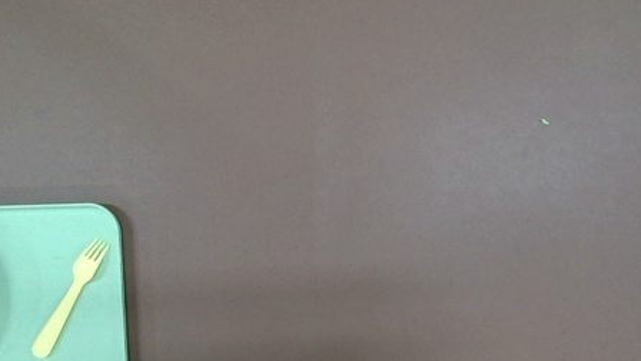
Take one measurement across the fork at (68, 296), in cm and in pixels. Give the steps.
Real size: about 16.2 cm
Edge pixels: (36, 356), (100, 239)
Size in the image = sqrt((100 - 36)^2 + (356 - 239)^2) = 133 px
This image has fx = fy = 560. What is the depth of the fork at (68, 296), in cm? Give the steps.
Distance from the camera = focal length * real size / size in the image = 560 * 16.2 / 133 = 68.2 cm
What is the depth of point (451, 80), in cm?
59.7
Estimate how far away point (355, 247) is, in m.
0.62
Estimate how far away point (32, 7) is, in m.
0.62
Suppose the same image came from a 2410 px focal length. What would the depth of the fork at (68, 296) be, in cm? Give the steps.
Distance from the camera = focal length * real size / size in the image = 2410 * 16.2 / 133 = 293.5 cm
